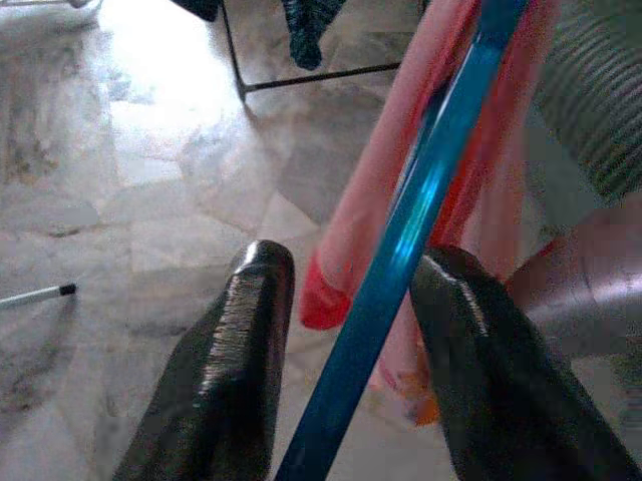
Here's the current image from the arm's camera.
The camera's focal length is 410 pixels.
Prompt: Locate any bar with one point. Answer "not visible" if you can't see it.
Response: 401,251

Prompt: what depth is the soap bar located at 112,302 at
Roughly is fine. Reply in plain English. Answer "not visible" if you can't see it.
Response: not visible

